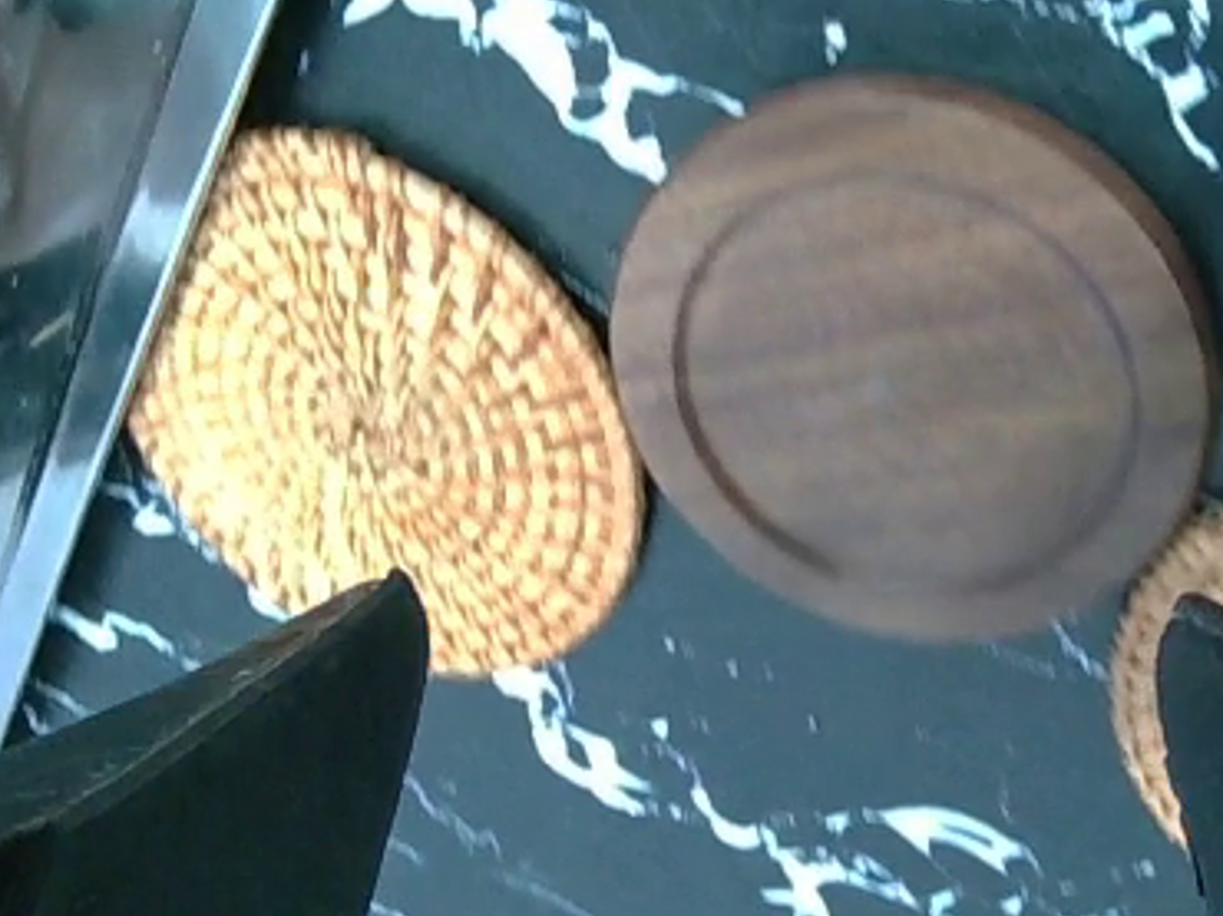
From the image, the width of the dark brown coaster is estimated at 0.087 metres.
